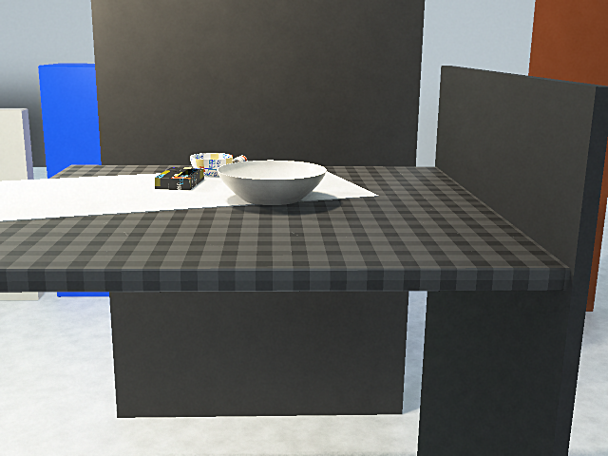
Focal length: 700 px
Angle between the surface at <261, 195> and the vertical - 44 degrees
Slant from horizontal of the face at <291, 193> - 47 degrees
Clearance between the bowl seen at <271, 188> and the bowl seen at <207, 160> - 12.0 cm
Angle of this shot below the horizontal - 15 degrees
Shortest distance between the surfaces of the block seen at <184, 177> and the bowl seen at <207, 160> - 1.3 cm
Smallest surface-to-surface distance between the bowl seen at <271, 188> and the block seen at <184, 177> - 7.3 cm
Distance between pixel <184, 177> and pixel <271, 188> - 22.1 cm
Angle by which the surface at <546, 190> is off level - 90 degrees
